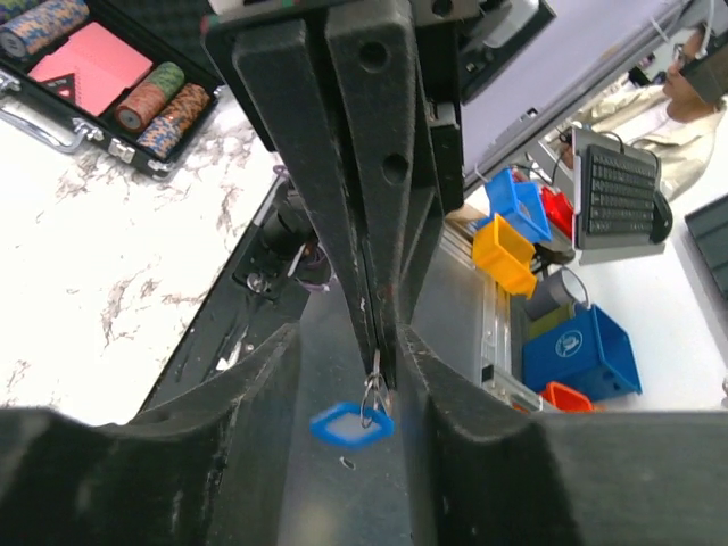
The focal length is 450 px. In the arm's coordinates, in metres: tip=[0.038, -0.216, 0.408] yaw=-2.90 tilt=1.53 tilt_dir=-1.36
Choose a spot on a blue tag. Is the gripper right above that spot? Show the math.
Blue tag: pixel (337, 427)
Going straight down, the gripper lands at: (97, 505)
Error right in the image ≈ 0.013 m
Error up in the image ≈ -0.022 m (as if seen from straight overhead; perspective puts the point's pixel above the landing spot)
Image right, in the arm's axes = (cos(yaw), sin(yaw)) = (cos(-2.90), sin(-2.90)) = (-0.971, -0.239)
Image up, in the arm's axes = (-sin(yaw), cos(yaw)) = (0.239, -0.971)
Move = error right × image right + error up × image up = 0.013 × (-0.971, -0.239) + (-0.022) × (0.239, -0.971) = (-0.018, 0.018) m
Target = tip + move = (0.038, -0.216) + (-0.018, 0.018) = (0.020, -0.198) m
Distance to move = √((-0.018)² + 0.018²) = 0.025 m
Lined up (within 0.02 m)? 0.025 ≥ 0.02, so no
